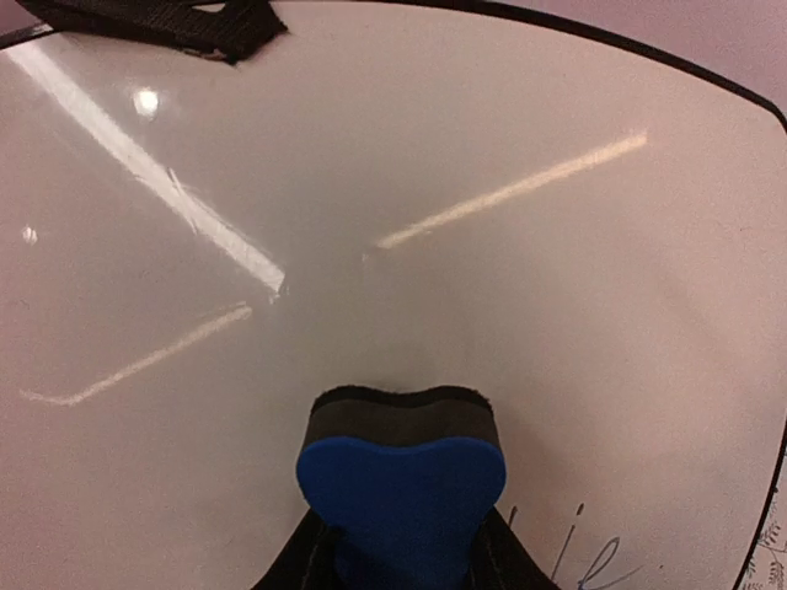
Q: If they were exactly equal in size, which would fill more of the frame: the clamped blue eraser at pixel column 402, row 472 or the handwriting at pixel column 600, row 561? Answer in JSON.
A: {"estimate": "the clamped blue eraser"}
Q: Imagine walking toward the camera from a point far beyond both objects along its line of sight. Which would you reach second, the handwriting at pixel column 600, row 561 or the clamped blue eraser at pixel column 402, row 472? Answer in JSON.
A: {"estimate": "the clamped blue eraser"}
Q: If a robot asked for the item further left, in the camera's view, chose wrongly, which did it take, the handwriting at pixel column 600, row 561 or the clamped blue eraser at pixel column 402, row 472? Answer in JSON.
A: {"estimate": "the handwriting"}
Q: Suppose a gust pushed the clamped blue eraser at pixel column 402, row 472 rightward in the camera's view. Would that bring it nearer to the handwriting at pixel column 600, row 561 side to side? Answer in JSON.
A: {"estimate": "yes"}
